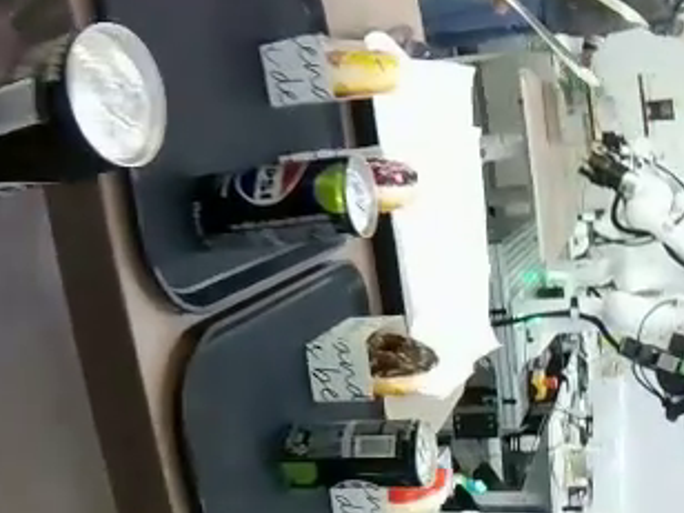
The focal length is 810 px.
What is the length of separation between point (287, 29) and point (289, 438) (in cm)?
33.9

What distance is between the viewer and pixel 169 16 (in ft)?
1.676

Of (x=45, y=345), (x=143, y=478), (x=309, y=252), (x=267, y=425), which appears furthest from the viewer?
(x=309, y=252)

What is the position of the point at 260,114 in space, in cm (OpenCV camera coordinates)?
(-6.2, -11.1, 61.8)

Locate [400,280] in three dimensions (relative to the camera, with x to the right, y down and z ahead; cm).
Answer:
(6.1, 2.5, 82.8)

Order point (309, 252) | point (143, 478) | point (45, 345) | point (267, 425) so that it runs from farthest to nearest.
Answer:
point (309, 252) > point (267, 425) > point (143, 478) > point (45, 345)

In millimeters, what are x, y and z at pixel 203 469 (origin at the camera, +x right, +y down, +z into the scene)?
(-89, 134, 493)

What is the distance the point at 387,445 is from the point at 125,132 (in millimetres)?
359

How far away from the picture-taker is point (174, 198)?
499 millimetres

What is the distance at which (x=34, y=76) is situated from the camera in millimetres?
245

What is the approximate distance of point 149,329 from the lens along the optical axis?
46.3 cm

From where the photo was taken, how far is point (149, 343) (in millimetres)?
461

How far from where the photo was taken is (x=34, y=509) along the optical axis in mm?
355

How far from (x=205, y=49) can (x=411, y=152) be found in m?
0.372

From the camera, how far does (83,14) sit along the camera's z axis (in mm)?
426

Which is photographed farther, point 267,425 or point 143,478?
point 267,425

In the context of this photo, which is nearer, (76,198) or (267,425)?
(76,198)

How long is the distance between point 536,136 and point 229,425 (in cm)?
237.4

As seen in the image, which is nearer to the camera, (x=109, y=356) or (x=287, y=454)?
(x=109, y=356)

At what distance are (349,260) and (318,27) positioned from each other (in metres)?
0.220

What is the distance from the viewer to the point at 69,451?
15.20 inches

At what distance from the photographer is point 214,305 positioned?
1.724 feet

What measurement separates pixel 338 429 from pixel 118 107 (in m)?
0.377
